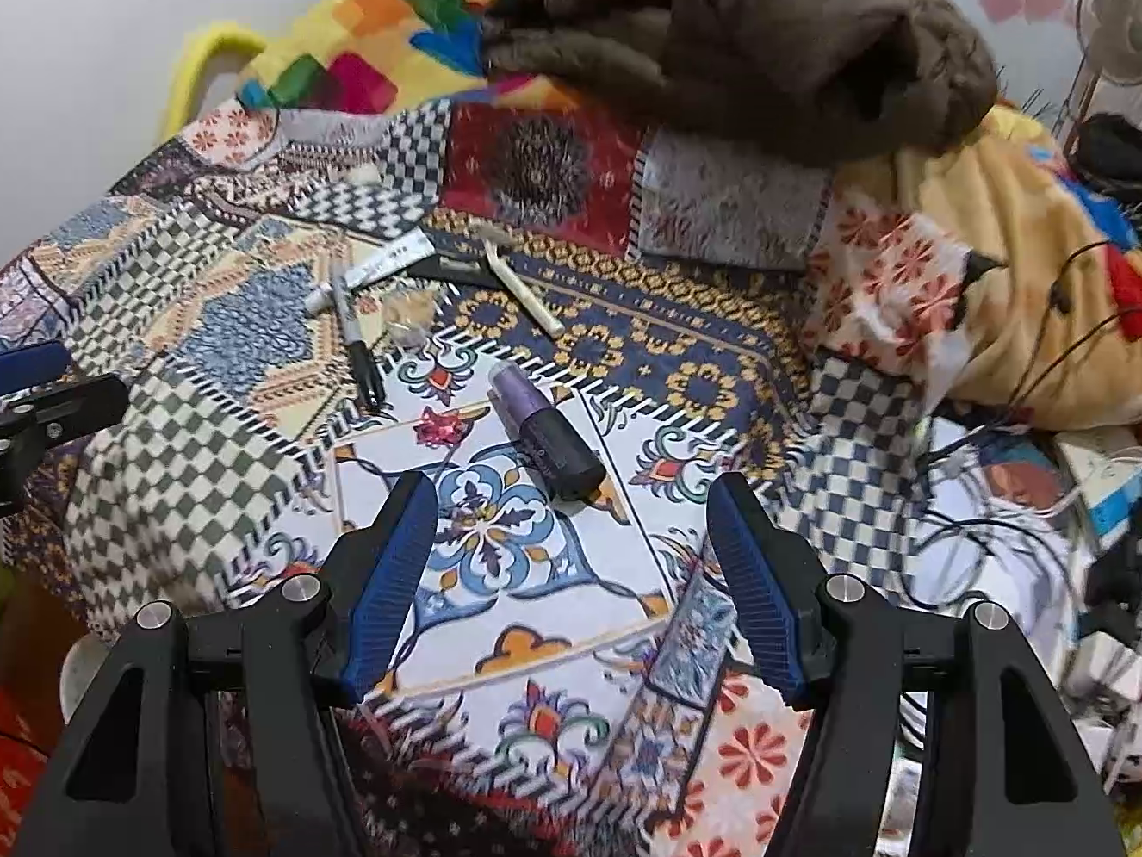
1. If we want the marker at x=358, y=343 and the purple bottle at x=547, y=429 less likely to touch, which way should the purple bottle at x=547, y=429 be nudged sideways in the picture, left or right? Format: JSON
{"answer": "right"}
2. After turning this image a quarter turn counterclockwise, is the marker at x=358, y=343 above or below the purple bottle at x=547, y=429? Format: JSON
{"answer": "below"}
